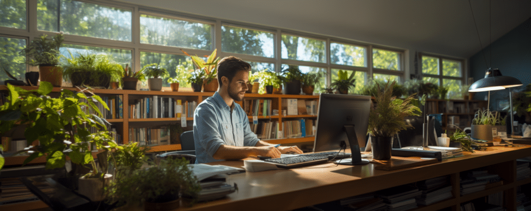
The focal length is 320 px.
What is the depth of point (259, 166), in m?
1.523
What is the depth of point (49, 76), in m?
2.922
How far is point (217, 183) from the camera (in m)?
1.059
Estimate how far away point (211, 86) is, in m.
3.758
